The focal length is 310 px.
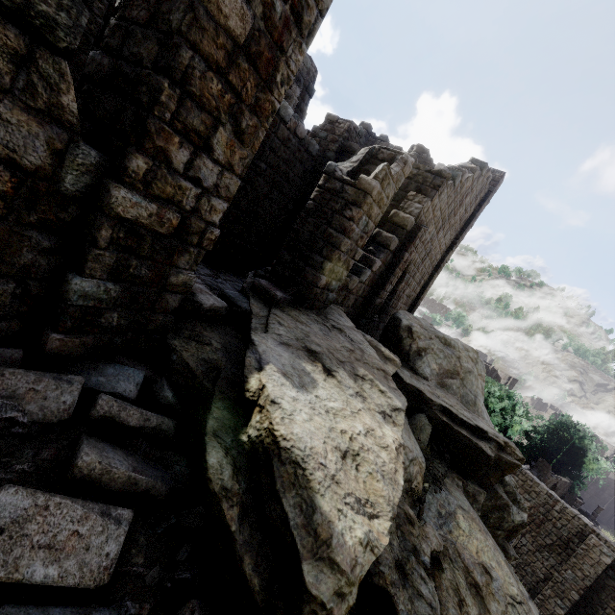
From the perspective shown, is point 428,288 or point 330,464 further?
point 428,288

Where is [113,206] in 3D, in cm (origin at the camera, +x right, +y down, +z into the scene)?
(-180, -94, 285)

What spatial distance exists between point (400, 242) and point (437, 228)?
15.7ft

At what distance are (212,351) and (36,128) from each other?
118 inches

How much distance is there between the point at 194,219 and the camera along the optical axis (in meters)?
3.62

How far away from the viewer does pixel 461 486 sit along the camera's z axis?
30.4ft

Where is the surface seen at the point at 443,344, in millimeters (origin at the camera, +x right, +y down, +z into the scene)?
(5783, 1573, 13078)

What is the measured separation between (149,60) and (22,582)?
4079 millimetres

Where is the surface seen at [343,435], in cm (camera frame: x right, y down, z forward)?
(42, 150, 359)

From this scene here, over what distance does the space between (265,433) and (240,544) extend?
0.89 metres

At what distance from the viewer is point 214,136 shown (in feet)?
10.7

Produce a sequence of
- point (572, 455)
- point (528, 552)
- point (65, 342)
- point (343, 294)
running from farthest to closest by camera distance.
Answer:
point (572, 455), point (528, 552), point (343, 294), point (65, 342)

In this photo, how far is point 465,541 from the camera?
676cm

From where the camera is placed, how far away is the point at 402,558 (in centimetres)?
443

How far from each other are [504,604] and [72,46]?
325 inches

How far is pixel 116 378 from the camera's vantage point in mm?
3570

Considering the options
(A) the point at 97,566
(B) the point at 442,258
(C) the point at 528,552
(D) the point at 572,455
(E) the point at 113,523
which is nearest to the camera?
(A) the point at 97,566

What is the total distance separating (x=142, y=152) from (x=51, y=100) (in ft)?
2.22

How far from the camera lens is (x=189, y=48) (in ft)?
8.72

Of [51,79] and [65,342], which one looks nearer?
[51,79]

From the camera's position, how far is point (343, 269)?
25.3ft

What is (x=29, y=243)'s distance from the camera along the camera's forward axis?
280 centimetres
